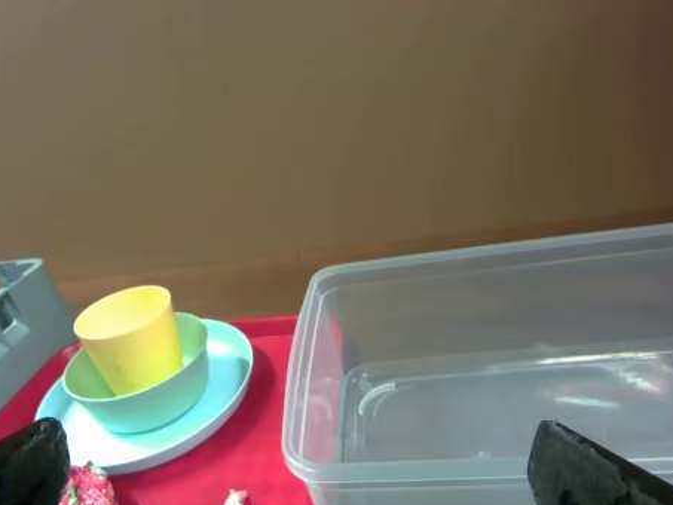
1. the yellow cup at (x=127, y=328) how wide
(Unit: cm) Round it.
6 cm.
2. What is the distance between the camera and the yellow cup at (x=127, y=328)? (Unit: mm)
355 mm.
